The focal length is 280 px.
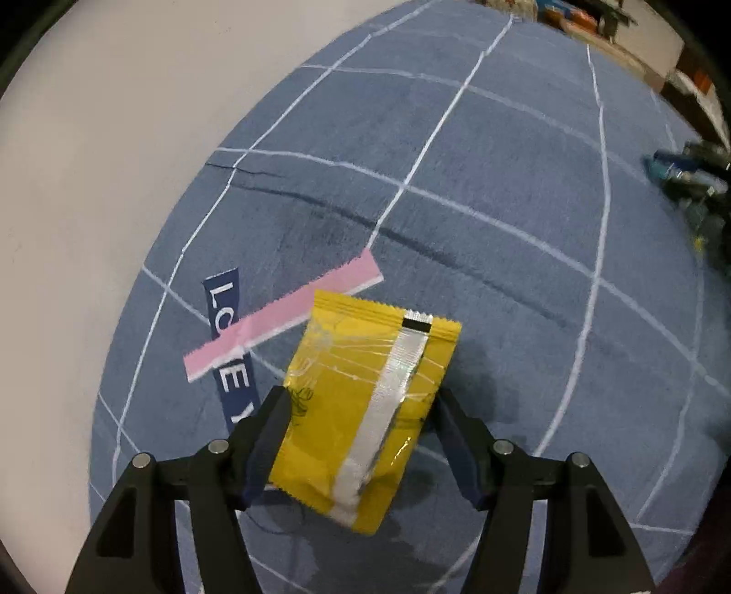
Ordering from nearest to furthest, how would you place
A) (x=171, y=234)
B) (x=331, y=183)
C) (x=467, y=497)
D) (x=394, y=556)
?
(x=467, y=497) → (x=394, y=556) → (x=331, y=183) → (x=171, y=234)

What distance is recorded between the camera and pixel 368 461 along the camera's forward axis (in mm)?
102

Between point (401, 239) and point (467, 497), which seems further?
point (401, 239)

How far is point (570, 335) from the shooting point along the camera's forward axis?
0.113 meters

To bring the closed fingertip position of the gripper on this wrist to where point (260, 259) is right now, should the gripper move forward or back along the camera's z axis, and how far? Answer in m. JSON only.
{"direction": "forward", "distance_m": 0.024}

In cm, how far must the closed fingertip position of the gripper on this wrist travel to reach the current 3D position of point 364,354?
2.7

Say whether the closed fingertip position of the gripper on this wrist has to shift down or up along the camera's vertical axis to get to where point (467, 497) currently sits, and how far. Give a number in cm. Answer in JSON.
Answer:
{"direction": "down", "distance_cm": 1.9}

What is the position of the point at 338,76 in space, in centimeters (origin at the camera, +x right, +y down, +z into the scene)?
(-1.9, -21.1, 18.1)

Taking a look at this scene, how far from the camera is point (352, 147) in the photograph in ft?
0.519

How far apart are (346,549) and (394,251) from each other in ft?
0.539

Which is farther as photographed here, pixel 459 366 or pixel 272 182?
pixel 272 182

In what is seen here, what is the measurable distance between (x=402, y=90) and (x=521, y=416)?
0.231m

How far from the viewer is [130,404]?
15.8cm

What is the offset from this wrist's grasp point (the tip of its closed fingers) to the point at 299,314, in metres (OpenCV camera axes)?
(-0.031, -0.036, 0.012)

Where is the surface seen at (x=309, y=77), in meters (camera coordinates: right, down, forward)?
(-0.047, -0.221, 0.188)

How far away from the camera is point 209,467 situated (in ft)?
0.202

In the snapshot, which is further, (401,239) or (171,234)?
(171,234)

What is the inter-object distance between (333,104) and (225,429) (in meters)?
0.237

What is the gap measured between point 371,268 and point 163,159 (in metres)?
0.188

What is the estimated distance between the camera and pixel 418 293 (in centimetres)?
13.3

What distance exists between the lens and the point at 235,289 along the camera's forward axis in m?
0.154

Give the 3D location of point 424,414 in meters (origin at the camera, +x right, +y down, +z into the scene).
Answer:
(0.025, 0.038, 0.102)

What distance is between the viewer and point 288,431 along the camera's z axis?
0.374ft

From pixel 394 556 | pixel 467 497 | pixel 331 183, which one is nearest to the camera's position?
pixel 467 497

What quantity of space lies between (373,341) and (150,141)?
8.48 inches

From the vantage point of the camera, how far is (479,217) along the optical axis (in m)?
0.134

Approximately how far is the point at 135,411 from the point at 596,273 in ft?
1.063
